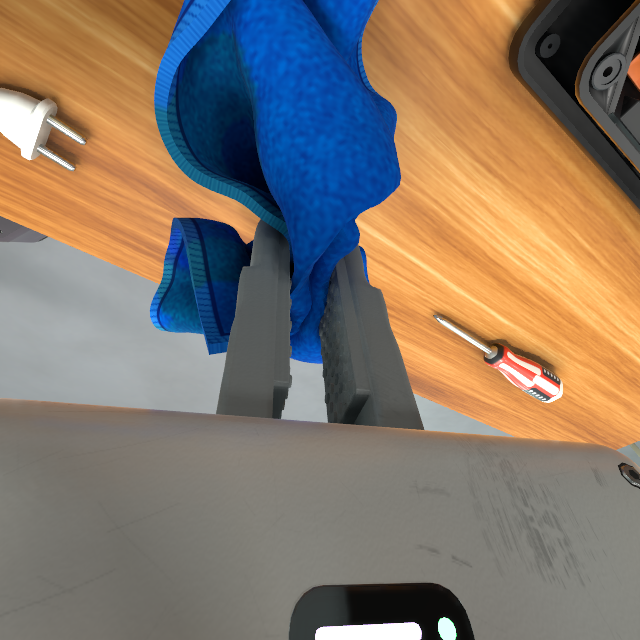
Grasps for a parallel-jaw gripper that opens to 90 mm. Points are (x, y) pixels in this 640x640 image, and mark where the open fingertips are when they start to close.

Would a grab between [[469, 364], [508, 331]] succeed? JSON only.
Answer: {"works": true}

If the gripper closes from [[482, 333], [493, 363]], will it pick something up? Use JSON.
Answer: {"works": false, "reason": "finger_hits_object"}

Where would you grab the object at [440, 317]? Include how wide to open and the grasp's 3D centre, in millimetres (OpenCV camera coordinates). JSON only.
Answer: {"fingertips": [[476, 365], [515, 337]], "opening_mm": 48, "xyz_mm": [175, 32, 350]}

